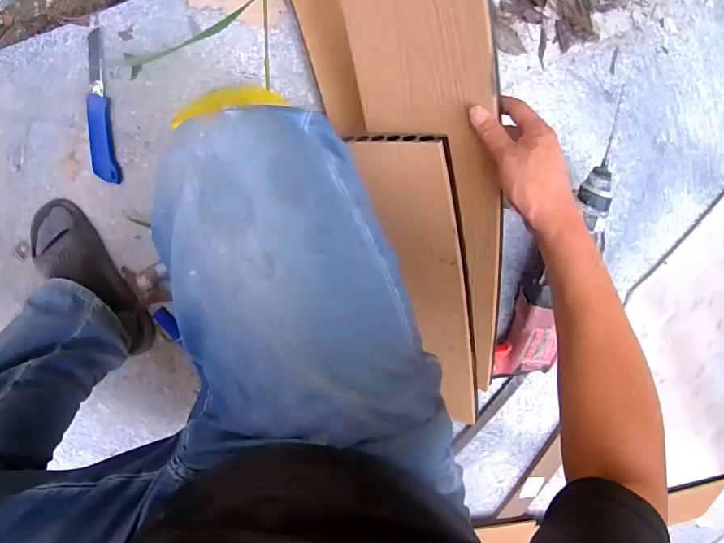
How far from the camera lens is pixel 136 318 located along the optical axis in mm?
685

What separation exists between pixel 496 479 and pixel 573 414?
650 millimetres

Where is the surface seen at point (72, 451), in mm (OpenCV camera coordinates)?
(-555, 343, 812)

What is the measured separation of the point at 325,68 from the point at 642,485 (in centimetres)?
51.8

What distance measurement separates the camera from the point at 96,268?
2.072ft

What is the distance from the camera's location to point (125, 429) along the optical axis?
0.811 m

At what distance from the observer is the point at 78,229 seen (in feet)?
2.004

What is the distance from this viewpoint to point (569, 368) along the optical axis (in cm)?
40.3

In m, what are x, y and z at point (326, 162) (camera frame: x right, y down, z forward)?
(-0.026, -0.088, 0.400)

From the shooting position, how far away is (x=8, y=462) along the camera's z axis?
37.1cm

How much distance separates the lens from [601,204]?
0.619 metres

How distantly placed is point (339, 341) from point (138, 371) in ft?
1.769

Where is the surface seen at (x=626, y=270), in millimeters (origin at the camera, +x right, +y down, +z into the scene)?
(452, -15, 772)

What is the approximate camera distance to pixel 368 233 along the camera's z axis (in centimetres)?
40.5

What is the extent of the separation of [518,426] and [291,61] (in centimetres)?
74.1

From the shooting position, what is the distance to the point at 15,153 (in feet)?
1.930
